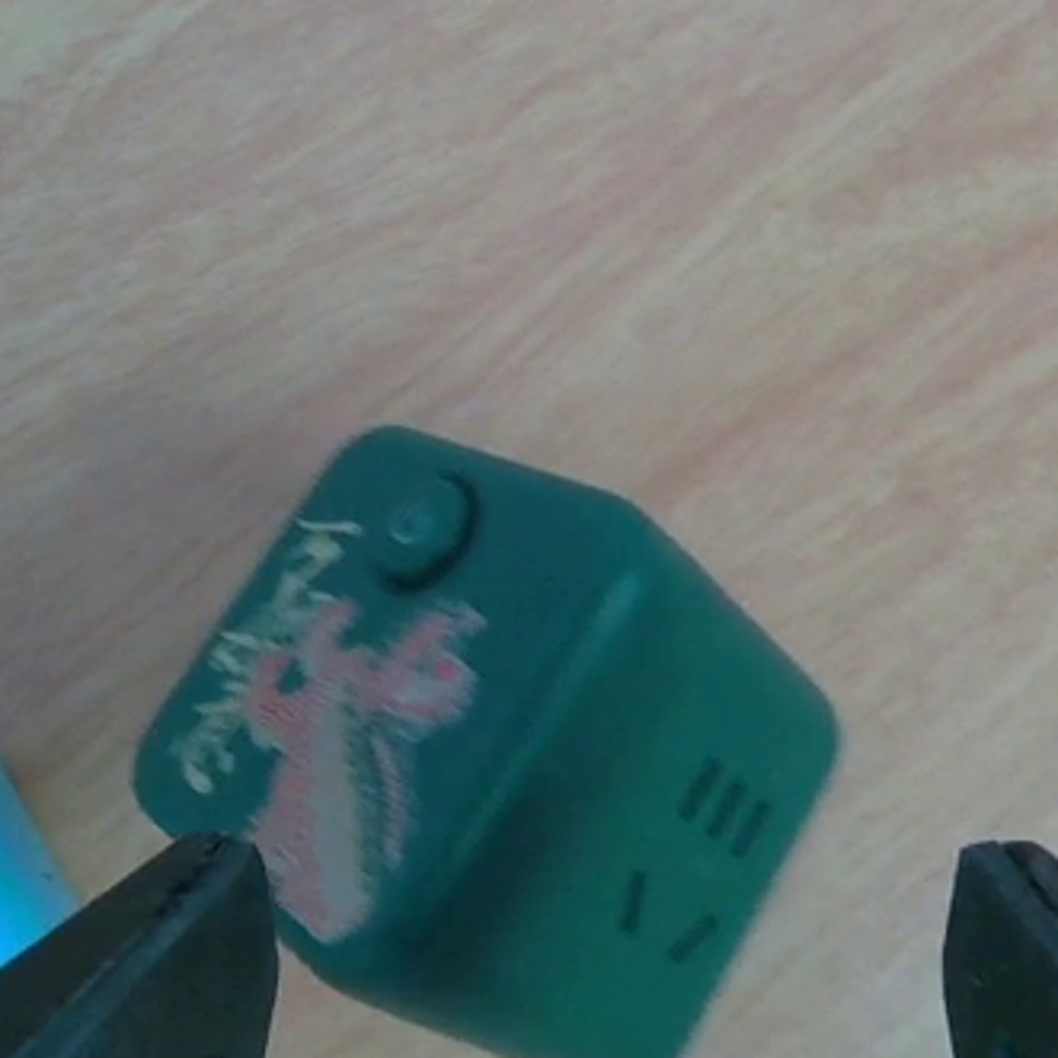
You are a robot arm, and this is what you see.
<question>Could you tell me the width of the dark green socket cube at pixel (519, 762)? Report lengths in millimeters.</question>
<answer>72 millimeters</answer>
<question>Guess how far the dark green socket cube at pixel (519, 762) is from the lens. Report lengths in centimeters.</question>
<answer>12.1 centimeters</answer>
